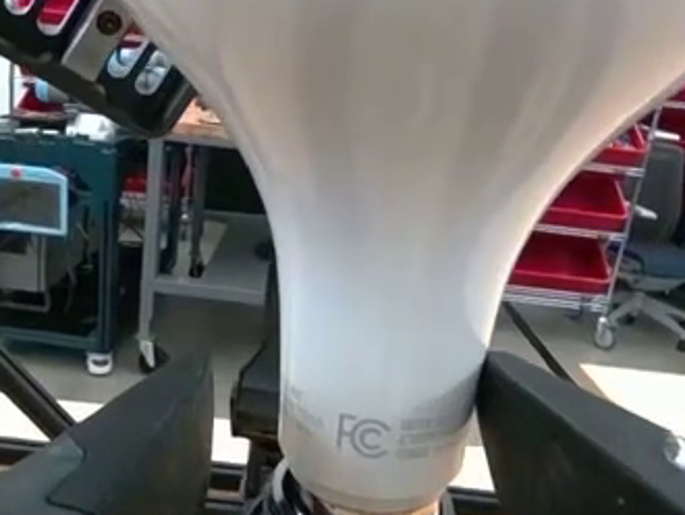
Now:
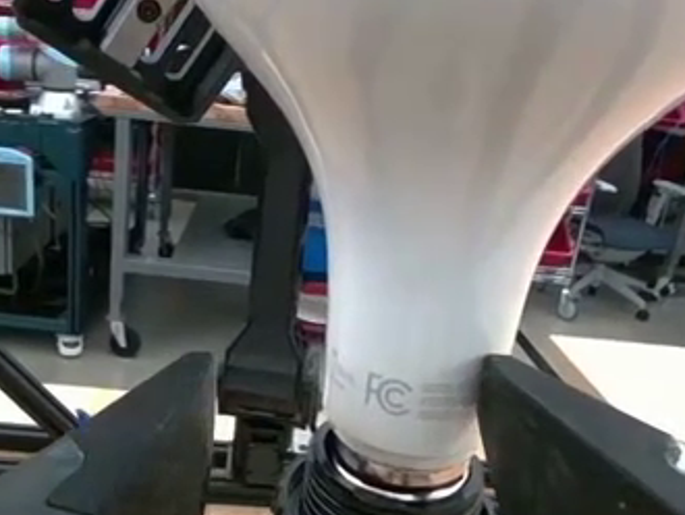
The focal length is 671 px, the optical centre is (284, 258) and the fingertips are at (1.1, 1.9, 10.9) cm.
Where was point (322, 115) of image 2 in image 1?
[264, 126]
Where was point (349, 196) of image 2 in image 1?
[296, 211]
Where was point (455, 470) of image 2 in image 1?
[425, 511]
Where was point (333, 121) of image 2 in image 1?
[276, 133]
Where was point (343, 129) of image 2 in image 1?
[288, 142]
